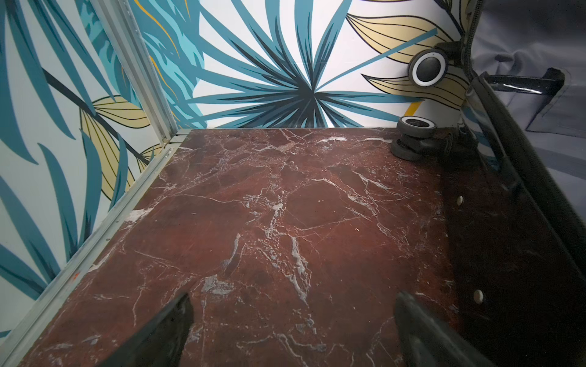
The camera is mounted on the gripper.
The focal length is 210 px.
1. Give me the in-plane correction for aiming the gripper at the wheel at pixel <428, 64>. Use millimeters. A rough figure will do. Number only. Use signs: + is right and up.
+222, +98
2. Along the approach axis only, how far from the fingertips to the wheel at pixel <428, 64>, in millimeters? A rough figure will do. Number only.
317
